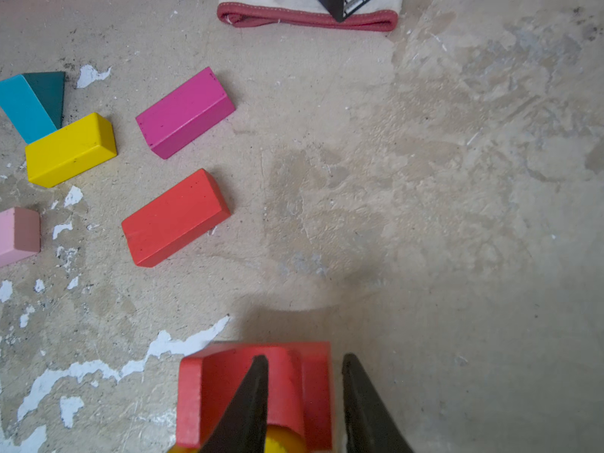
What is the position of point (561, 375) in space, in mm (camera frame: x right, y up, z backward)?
(123, -66, -121)

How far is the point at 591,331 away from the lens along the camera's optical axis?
4.83 inches

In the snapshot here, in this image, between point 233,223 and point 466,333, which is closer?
point 466,333

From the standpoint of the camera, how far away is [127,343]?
0.511 feet

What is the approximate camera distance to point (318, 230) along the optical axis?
153 millimetres

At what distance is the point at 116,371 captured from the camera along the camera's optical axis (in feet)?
0.501

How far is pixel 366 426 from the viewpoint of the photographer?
0.060 meters

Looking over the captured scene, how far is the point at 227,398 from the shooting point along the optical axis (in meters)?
0.110

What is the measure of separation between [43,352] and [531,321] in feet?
0.924

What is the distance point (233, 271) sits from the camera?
155 mm

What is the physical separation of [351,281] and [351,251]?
0.052 ft

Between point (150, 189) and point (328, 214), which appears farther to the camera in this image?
point (150, 189)

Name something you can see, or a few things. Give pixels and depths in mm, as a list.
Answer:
- red cap (214, 388): 106 mm

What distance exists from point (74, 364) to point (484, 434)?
229mm

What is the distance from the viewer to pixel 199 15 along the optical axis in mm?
204

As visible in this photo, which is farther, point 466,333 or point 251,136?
point 251,136

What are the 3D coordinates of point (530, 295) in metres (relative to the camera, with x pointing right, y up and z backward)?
(0.116, -0.033, -0.130)

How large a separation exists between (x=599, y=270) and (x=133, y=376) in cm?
25.6
